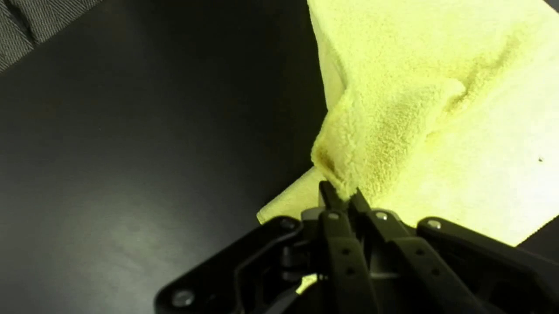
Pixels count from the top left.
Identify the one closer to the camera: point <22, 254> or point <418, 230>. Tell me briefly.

Going with point <418, 230>.

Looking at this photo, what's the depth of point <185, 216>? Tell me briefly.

It's roughly 288 mm from the lens.

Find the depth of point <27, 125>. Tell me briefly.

Estimated at 273 mm.

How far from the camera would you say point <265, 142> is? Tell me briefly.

Roughly 280 mm.

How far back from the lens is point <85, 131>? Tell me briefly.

Point <85, 131> sits about 274 mm away.

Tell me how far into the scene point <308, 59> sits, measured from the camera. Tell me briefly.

269 mm from the camera.

